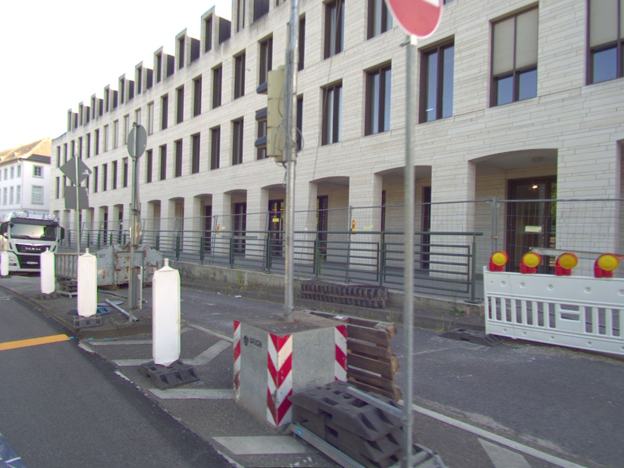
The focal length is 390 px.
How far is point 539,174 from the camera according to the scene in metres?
13.6

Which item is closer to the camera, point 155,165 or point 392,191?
point 392,191

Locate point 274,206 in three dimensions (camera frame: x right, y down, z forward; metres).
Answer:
(-2.43, -1.70, 25.02)

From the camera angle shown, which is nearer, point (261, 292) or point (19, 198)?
point (261, 292)

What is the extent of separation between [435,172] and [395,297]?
255 inches

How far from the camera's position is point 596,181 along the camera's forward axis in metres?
9.96

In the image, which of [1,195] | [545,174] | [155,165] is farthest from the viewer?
[1,195]

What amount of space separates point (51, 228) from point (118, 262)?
12.8 m

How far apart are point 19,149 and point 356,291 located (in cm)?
8102

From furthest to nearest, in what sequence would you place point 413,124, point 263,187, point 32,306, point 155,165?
point 155,165, point 263,187, point 32,306, point 413,124

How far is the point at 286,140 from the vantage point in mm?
3561

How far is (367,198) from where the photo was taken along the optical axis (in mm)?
15131

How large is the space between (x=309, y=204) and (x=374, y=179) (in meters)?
3.66

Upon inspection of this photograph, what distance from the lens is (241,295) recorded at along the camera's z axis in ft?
36.2

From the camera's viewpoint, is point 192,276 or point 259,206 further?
point 259,206

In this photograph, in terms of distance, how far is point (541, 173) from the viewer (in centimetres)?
1349

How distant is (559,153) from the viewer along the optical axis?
34.6ft

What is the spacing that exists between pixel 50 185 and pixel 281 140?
5483 centimetres

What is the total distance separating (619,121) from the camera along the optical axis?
9.60 meters

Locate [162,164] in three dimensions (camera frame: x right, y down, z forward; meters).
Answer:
(-11.45, -5.16, 29.14)

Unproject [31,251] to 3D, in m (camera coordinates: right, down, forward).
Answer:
(-15.23, 0.92, 20.25)

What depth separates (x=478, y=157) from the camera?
12116 mm

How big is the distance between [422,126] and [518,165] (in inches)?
510
